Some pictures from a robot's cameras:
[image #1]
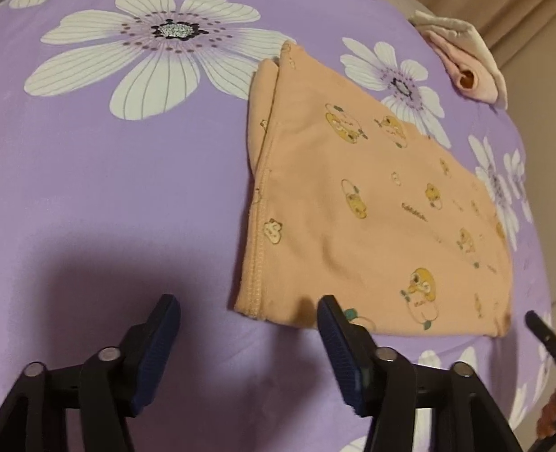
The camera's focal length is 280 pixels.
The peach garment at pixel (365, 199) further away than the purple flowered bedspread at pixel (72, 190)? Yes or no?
Yes

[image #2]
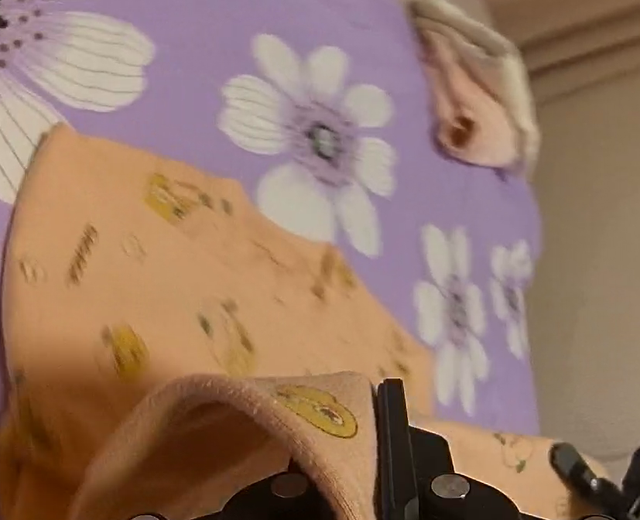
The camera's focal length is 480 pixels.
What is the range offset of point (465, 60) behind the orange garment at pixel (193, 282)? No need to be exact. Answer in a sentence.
Point (465, 60) is farther by 14 in.

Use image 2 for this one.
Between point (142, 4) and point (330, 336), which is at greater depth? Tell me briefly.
Point (330, 336).

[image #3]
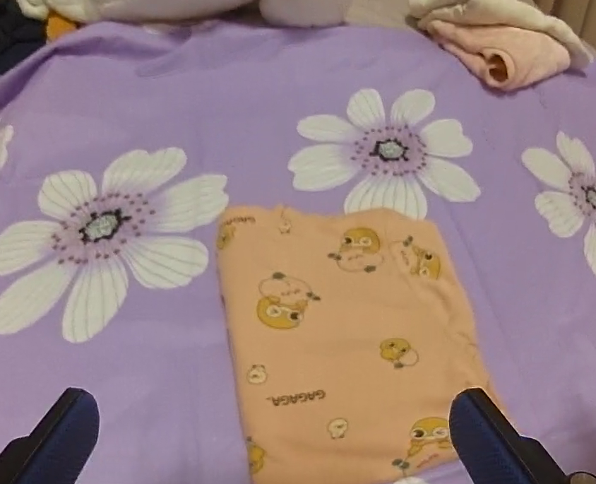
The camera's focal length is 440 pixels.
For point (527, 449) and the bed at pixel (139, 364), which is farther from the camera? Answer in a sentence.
The bed at pixel (139, 364) is the more distant one.

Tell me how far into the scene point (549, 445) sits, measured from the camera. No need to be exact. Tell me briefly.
Estimated at 10 in.

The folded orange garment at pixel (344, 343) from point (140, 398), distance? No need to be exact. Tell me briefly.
approx 6 in

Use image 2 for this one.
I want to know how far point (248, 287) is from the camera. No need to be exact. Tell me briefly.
Approximately 12 in.

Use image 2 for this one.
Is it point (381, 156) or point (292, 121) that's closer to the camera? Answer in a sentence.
Point (292, 121) is closer.

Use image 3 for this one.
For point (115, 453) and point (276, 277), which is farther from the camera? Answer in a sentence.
Point (276, 277) is farther.

